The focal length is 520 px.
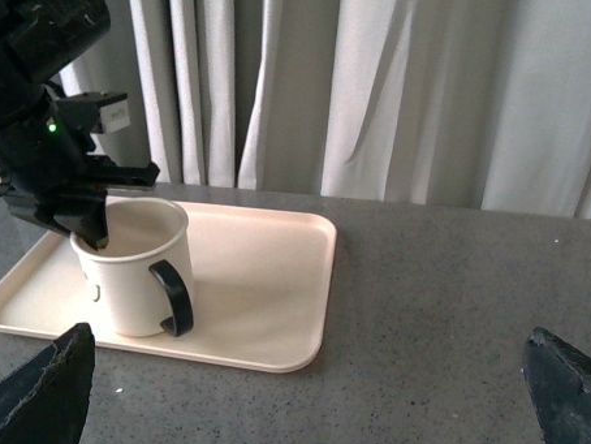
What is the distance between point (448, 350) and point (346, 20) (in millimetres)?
326

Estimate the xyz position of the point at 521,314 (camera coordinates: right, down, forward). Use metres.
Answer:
(0.201, 0.082, 0.471)

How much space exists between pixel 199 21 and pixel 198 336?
33.1 cm

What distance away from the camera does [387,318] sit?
462 mm

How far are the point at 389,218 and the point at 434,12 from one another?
22.5cm

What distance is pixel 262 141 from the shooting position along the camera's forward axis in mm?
615

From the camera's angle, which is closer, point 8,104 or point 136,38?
point 8,104

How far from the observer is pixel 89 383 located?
96 millimetres

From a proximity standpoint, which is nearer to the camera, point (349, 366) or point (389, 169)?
point (349, 366)

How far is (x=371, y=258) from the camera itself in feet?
1.768

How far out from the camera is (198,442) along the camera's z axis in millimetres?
352

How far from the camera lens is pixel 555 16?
487 mm

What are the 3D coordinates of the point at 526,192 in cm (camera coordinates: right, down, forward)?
(25.9, -3.4, 59.5)

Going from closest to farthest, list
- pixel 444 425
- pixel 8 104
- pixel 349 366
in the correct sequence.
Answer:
pixel 8 104 < pixel 444 425 < pixel 349 366

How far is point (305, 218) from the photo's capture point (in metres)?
0.582

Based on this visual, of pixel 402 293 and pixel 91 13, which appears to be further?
pixel 402 293

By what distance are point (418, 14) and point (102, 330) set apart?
40.5cm

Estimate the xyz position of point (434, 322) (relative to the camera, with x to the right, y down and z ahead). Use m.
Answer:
(0.121, 0.088, 0.459)

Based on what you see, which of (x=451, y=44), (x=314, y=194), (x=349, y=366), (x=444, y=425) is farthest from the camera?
(x=314, y=194)

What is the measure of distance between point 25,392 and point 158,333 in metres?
0.369

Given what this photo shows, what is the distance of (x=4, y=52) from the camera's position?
27.6 centimetres

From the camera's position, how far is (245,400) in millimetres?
383

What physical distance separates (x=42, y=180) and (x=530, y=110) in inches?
18.34
